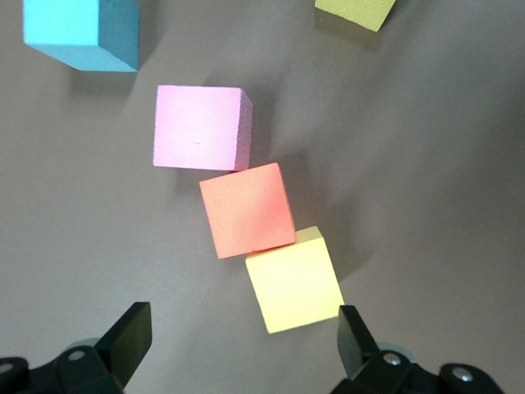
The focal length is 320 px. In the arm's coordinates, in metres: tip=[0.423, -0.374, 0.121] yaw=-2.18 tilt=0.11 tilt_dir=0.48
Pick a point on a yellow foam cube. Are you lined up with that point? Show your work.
Yellow foam cube: pixel (294, 280)
Where the gripper would land: (261, 280)
Offset right in the image ≈ 0.025 m
Offset up in the image ≈ 0.001 m
Image right, in the arm's axes = (cos(yaw), sin(yaw)) = (cos(-2.18), sin(-2.18)) = (-0.572, -0.820)
Image up, in the arm's axes = (-sin(yaw), cos(yaw)) = (0.820, -0.572)
Move = offset right * image right + offset up * image up = 0.025 * (-0.572, -0.820) + 0.001 * (0.820, -0.572) = (-0.013, -0.021) m
Goal = tip + move = (0.423, -0.374) + (-0.013, -0.021) = (0.410, -0.395) m
Length of the move = sqrt((-0.013)^2 + (-0.021)^2) = 0.025 m
Lined up (within 0.02 m)? 0.025 >= 0.02, so no
